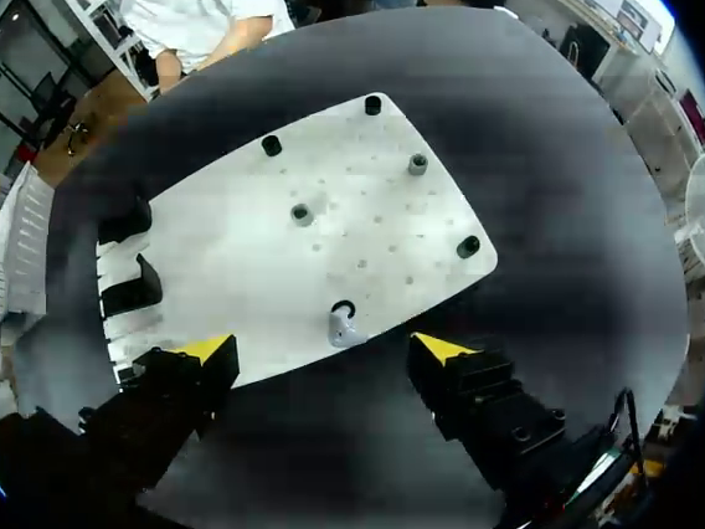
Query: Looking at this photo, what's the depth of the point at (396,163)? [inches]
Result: Close to 6.4 in.
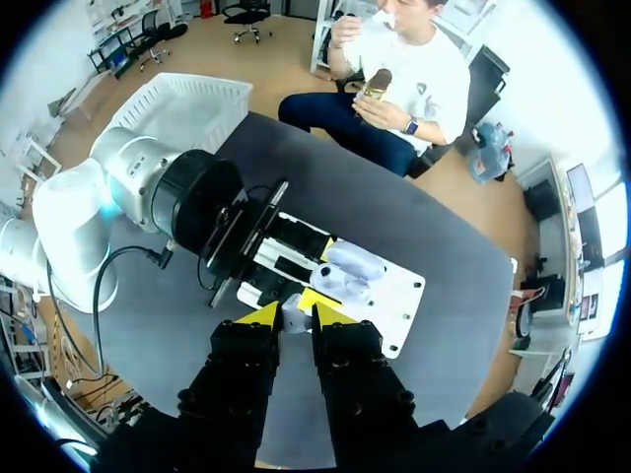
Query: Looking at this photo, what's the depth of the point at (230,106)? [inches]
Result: Close to 12.6 in.
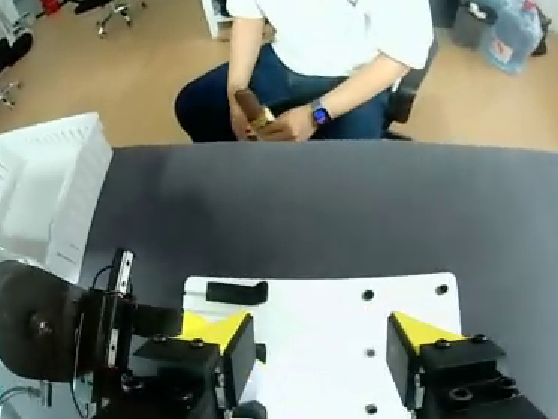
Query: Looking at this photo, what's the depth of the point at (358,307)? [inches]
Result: Close to 12.0 in.
